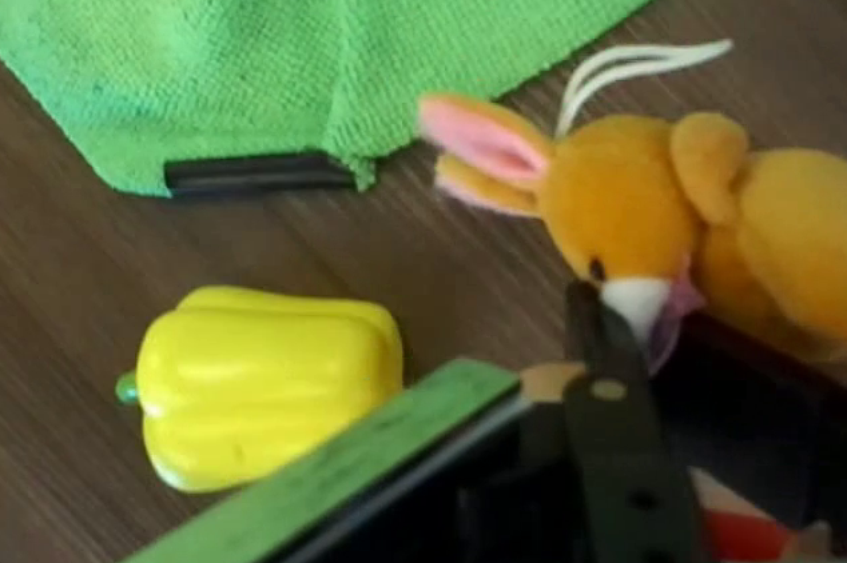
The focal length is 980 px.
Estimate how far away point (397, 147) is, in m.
0.24
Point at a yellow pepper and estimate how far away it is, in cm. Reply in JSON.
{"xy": [266, 366], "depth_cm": 21.8}
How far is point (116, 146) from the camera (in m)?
0.26
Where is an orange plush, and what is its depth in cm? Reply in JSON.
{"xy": [711, 226], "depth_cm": 15.3}
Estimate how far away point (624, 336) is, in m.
0.14
